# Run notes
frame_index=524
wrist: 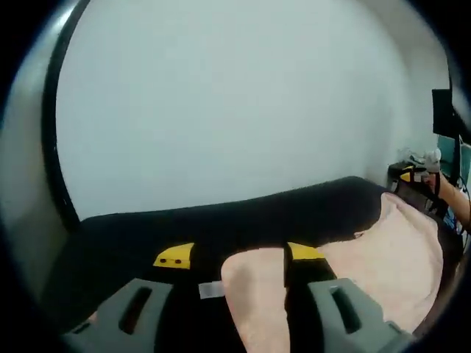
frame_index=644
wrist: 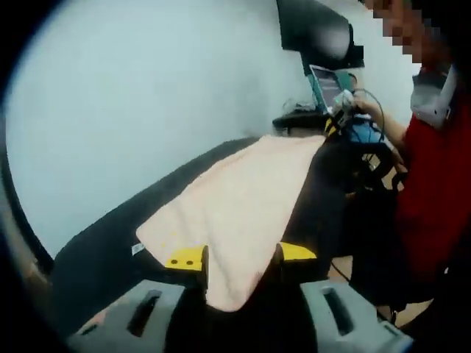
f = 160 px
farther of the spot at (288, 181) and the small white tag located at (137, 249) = The spot at (288, 181).
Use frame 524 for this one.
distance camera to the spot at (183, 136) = 38 cm.
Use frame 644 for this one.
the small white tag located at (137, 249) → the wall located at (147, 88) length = 66 cm.
